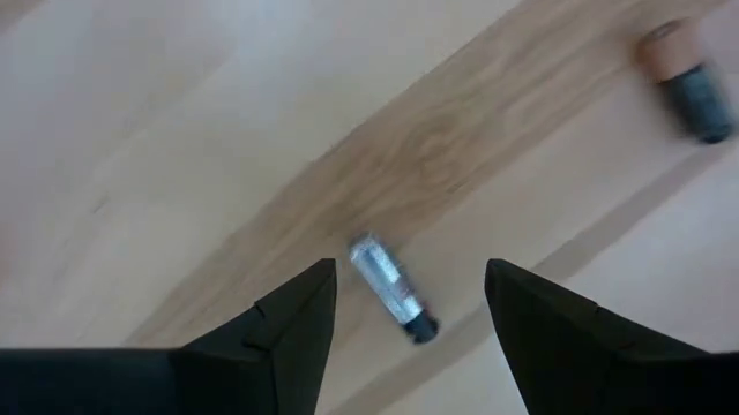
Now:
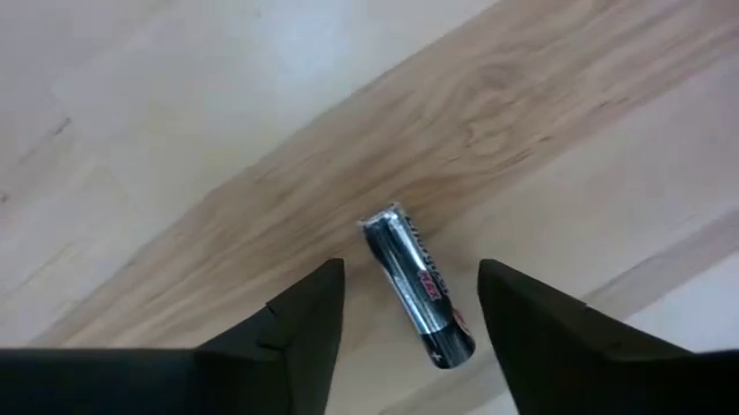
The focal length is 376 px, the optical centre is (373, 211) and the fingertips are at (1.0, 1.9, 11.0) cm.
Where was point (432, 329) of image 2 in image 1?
[407, 319]
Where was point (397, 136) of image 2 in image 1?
[365, 179]
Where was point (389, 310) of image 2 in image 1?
[374, 306]
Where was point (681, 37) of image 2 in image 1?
[574, 82]
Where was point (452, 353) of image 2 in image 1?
[423, 333]
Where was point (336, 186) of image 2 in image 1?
[323, 221]
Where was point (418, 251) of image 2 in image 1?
[391, 267]
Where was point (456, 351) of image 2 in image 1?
[426, 331]
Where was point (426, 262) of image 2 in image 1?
[398, 272]
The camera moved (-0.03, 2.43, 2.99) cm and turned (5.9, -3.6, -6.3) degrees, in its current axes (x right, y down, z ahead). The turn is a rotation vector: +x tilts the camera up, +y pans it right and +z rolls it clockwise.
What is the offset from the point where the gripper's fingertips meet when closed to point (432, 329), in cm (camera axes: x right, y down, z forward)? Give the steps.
In image 1: (407, 319)
Lens distortion: small
Without the rotation = (407, 319) rotated by (-5.9, 3.6, 6.3) degrees = (418, 368)
Shift in y = 368 − 329 = 39 px
Pixels from centre = 368 − 211 = 157 px
Depth = (focal length × move down − pixels from centre × move ahead) ÷ shift = (376 × 2.43 − 157 × 2.99) ÷ 39 = (913.68 − 469.43) ÷ 39 = 444.25 ÷ 39 = 11.4 cm
Right of the camera = (x − centre x) × depth ÷ focal length = (432 − 373) × 11.4 ÷ 376 = 1.8 cm
Down from the camera = (y − centre y) × depth ÷ focal length = (329 − 211) × 11.4 ÷ 376 = 3.6 cm
From the fingertips = (right, down, depth) − fingertips = (1.8, 3.6, 11.4) − (1.0, 1.9, 11.0) = (0.8, 1.7, 0.4) cm
Between the fingers? maybe
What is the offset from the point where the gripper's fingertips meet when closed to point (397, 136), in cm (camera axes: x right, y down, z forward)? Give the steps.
In image 1: (365, 179)
Lens distortion: small
Without the rotation = (365, 179) rotated by (-5.9, 3.6, 6.3) degrees = (390, 218)
Shift in y = 218 − 136 = 82 px
Pixels from centre = 218 − 211 = 7 px
Depth = (focal length × move down − pixels from centre × move ahead) ÷ shift = (376 × 2.43 − 7 × 2.99) ÷ 82 = (913.68 − 20.93) ÷ 82 = 892.75 ÷ 82 = 10.9 cm
Right of the camera = (x − centre x) × depth ÷ focal length = (397 − 373) × 10.9 ÷ 376 = 0.7 cm
Down from the camera = (y − centre y) × depth ÷ focal length = (136 − 211) × 10.9 ÷ 376 = -2.2 cm
From the fingertips = (right, down, depth) − fingertips = (0.7, -2.2, 10.9) − (1.0, 1.9, 11.0) = (-0.3, -4.1, -0.1) cm
Between the fingers? no
